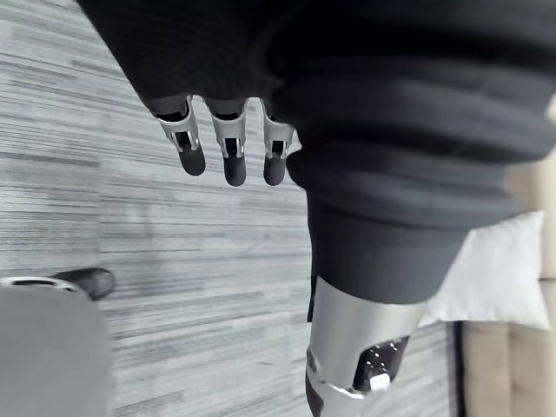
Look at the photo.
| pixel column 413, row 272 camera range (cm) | 6.6 |
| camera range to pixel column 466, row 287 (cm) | 100.4 |
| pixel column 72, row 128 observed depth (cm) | 51.9 |
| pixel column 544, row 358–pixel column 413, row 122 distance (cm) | 140.3 |
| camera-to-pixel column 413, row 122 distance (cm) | 5.0 |
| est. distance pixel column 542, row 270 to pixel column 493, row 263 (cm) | 23.5 |
